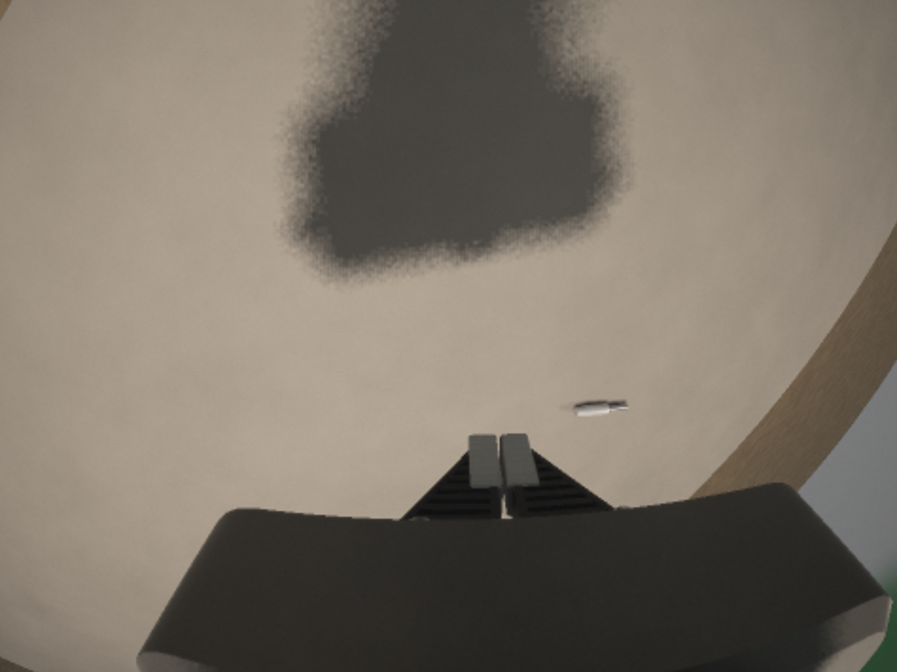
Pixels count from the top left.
Q1. how far to the plug from the fingertips
A1. about 0.174 m

Q2. To aim at the spot at pixel column 744, row 131, where should the TCP go, across and up or down?
A2. 0.157 m to the right and 0.105 m up

Q3. What is the projected distance from the fingertips to the spot at pixel column 744, row 131 along the approach direction?
A3. about 0.139 m

Q4. How far forward must the end effector still travel before its fingertips draw level with the spot at pixel column 415, row 123?
A4. about 0.079 m

Q5. Along the approach direction, how far is the spot at pixel column 123, row 305 past the fingertips?
A5. about 0.051 m

Q6. Which one, up or down in the camera frame, makes the tool point straight at the spot at pixel column 123, row 305?
A6. up

Q7. How far should you strafe to line up with the spot at pixel column 415, row 123?
A7. 0.028 m to the left

